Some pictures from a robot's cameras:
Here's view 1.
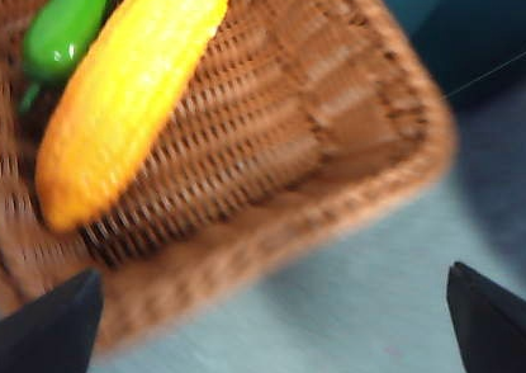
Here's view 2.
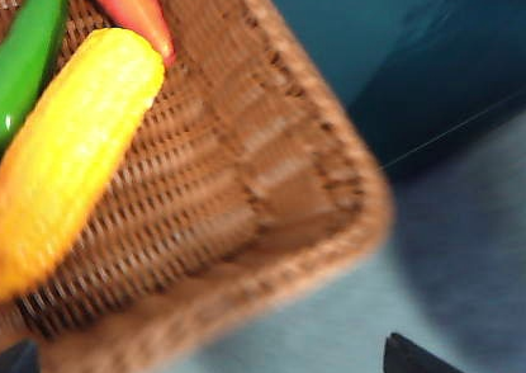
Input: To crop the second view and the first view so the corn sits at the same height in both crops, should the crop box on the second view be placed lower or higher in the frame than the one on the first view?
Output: lower
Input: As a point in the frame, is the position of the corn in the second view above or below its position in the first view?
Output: below
